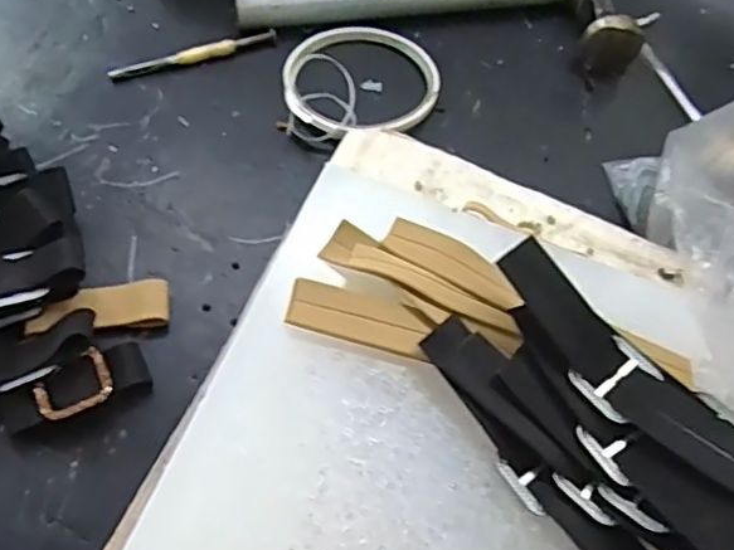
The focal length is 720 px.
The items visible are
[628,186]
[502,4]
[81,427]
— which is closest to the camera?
[81,427]

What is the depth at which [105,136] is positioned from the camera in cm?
36.8

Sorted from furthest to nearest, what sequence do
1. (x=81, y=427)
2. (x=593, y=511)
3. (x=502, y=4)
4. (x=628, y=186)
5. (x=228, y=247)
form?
(x=502, y=4)
(x=628, y=186)
(x=228, y=247)
(x=81, y=427)
(x=593, y=511)

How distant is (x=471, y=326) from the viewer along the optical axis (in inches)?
10.75

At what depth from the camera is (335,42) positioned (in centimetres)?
41.4

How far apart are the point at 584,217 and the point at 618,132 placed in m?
0.094

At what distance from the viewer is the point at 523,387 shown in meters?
0.265

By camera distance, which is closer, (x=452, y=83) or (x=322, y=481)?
(x=322, y=481)

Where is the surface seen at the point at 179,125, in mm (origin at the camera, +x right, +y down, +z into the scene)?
(-100, -80, 381)

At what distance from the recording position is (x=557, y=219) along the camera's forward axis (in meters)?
0.343

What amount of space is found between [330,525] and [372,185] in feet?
0.477

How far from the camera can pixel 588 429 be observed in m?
0.255

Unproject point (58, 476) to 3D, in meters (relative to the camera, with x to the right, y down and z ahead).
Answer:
(-0.122, 0.080, 0.286)

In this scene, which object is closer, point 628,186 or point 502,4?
point 628,186

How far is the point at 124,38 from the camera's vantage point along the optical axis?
408 millimetres

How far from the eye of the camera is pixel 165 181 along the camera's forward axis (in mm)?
363

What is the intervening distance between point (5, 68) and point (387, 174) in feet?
0.720

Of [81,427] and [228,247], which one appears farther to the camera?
[228,247]

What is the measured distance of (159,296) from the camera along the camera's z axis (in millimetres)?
323

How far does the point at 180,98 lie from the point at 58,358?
0.542ft

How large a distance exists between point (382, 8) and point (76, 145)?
0.628 feet

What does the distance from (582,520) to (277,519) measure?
105mm

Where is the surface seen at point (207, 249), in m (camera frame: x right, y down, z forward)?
(-0.077, -0.012, 0.347)
